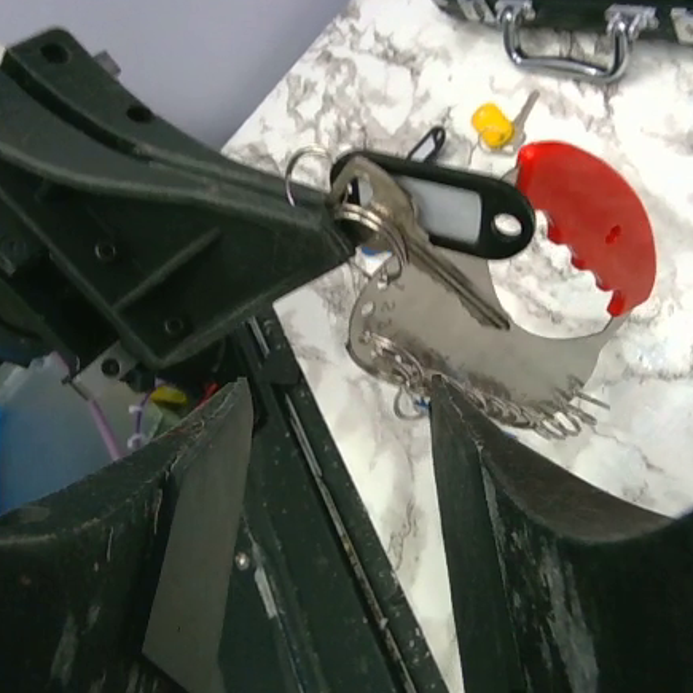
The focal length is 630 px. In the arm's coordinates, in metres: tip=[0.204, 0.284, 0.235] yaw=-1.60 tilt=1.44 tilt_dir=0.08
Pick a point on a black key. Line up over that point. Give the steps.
Black key: pixel (434, 214)
Spot straight below the gripper: (628, 537)
Error right in the picture ~ 0.035 m (measured in the arm's xy plane; from this camera angle, the point appears left of the landing spot)
Error up in the picture ~ 0.030 m
Picture right, in the arm's axes = (cos(yaw), sin(yaw)) = (cos(-1.60), sin(-1.60)) = (-0.029, -1.000)
Picture up, in the arm's axes = (-sin(yaw), cos(yaw)) = (1.000, -0.029)
Move = error right * picture right + error up * picture up = 0.035 * (-0.029, -1.000) + 0.030 * (1.000, -0.029) = (0.029, -0.036) m
New position = tip + move = (0.204, 0.284) + (0.029, -0.036) = (0.233, 0.248) m
Length of the move = sqrt(0.029**2 + (-0.036)**2) = 0.046 m
Lined up before moving (within 0.02 m)? 0.046 >= 0.02, so no
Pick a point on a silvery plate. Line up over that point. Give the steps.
Silvery plate: pixel (465, 340)
Spot straight below the gripper: (628, 537)
Error right in the picture ~ 0.022 m (measured in the arm's xy plane; from this camera angle, the point appears left of the landing spot)
Error up in the picture ~ 0.018 m
Picture right, in the arm's axes = (cos(yaw), sin(yaw)) = (cos(-1.60), sin(-1.60)) = (-0.029, -1.000)
Picture up, in the arm's axes = (-sin(yaw), cos(yaw)) = (1.000, -0.029)
Move = error right * picture right + error up * picture up = 0.022 * (-0.029, -1.000) + 0.018 * (1.000, -0.029) = (0.017, -0.023) m
New position = tip + move = (0.204, 0.284) + (0.017, -0.023) = (0.221, 0.261) m
Length of the move = sqrt(0.017**2 + (-0.023)**2) = 0.029 m
Lined up before moving (within 0.02 m)? 0.029 >= 0.02, so no
